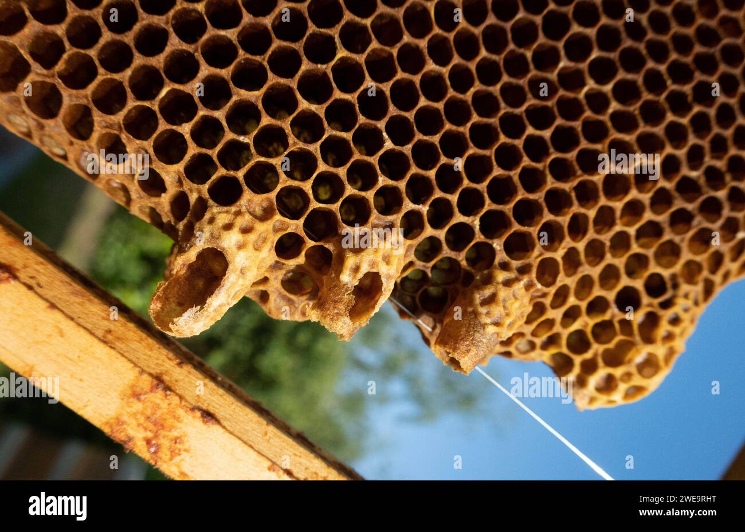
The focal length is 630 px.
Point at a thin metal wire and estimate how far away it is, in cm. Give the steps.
Location: (523, 405)
Edge pixels: (391, 296), (612, 479)
Span in pixels = sqrt((612 - 391)**2 + (479 - 296)**2) = 287 px
Real span ~ 4.9 cm
Depth = focal length * real span / span in pixels = 630 * 4.9 / 287 = 10.8 cm
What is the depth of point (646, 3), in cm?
9.4
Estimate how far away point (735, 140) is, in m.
0.099
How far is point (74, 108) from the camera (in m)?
0.078
